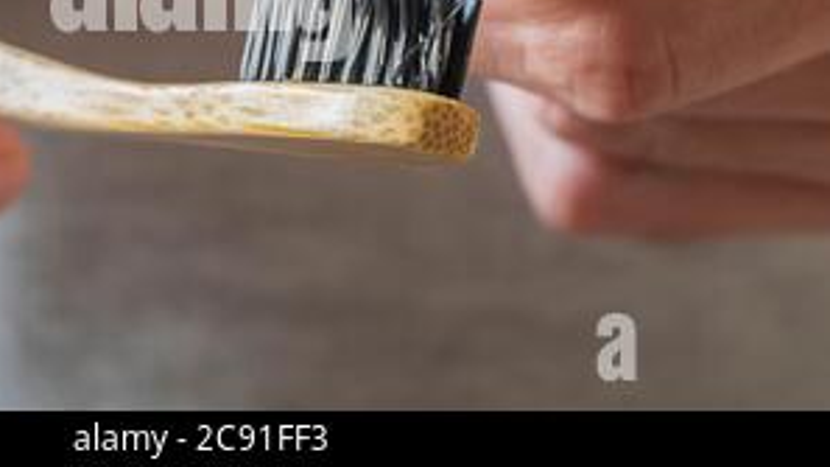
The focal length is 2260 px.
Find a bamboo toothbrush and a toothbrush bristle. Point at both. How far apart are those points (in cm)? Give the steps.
Bamboo toothbrush: at (278, 102), depth ≈ 29.0 cm
Toothbrush bristle: at (361, 29), depth ≈ 29.8 cm
Gap across the image ≈ 1.5 cm
Depth gap = 29.8 − 29.0 = 0.8 cm
Straight-line distance = √(gap across the image² + depth gap²) = √(1.5² + 0.8²) = 1.7 cm
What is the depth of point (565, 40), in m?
0.309
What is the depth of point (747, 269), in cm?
44.2
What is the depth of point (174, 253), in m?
0.443
